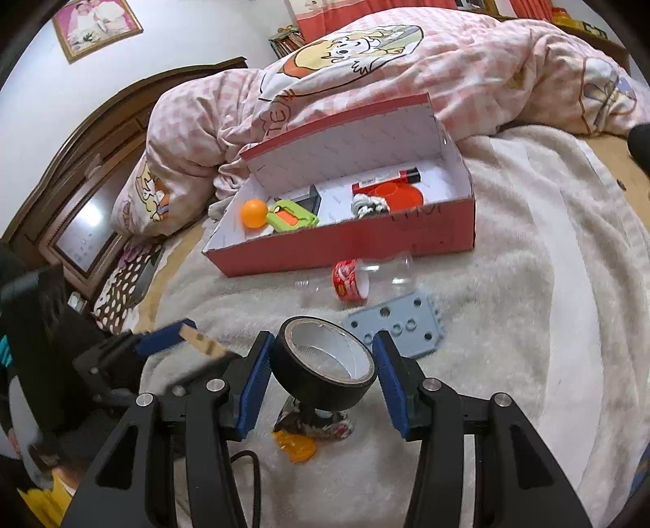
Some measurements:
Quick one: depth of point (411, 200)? around 22.7 centimeters
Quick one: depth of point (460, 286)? around 15.2 centimeters
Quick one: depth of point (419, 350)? around 14.5 centimeters
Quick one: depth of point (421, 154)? around 27.8 centimeters
